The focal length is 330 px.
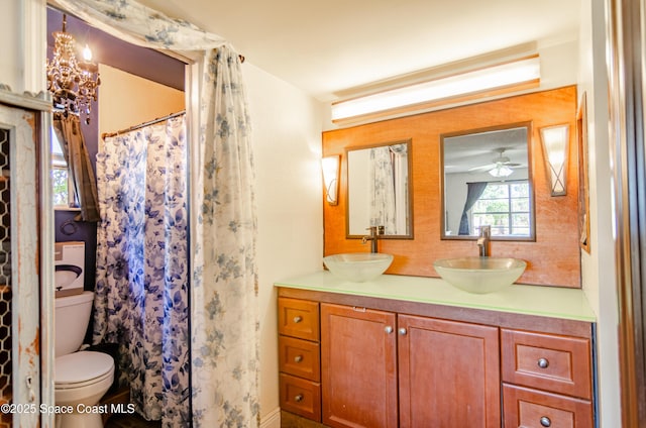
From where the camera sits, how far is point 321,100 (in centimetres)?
262

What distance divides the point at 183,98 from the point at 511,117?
258 centimetres

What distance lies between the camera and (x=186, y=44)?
1494mm

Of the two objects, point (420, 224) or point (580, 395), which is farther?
point (420, 224)

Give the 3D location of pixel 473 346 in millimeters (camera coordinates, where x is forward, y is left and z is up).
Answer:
(1512, -692, -609)

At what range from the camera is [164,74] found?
86.2 inches

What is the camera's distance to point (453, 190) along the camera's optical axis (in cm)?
212

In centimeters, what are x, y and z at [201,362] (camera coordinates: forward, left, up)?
(153, 56, -69)

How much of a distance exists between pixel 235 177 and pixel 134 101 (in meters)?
1.72

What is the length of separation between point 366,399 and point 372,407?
0.16ft

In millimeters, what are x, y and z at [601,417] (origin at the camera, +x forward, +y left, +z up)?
(1210, -1021, -746)

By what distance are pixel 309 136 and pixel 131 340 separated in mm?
1939

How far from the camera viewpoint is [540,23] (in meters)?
1.64

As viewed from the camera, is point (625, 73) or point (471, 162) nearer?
point (625, 73)

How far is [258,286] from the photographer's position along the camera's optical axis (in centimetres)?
198

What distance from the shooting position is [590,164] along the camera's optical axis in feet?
4.29

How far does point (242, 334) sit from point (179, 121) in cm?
131

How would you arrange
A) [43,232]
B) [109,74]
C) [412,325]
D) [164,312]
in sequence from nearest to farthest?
[43,232], [412,325], [164,312], [109,74]

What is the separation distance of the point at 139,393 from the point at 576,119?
3153 mm

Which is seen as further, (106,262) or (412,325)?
(106,262)

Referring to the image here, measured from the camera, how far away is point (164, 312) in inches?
80.6

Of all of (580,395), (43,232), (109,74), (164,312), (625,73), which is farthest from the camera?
(109,74)

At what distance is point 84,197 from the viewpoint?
2385 millimetres
